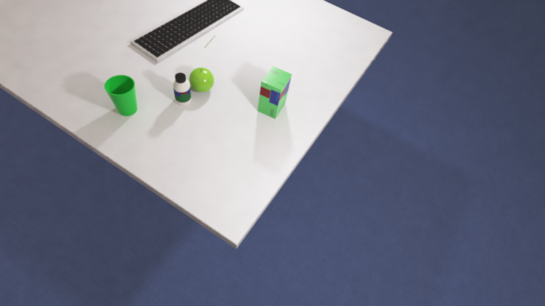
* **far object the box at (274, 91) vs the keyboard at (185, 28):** the keyboard
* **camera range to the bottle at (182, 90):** 99.5 centimeters
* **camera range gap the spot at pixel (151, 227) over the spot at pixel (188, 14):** 40.2 centimeters
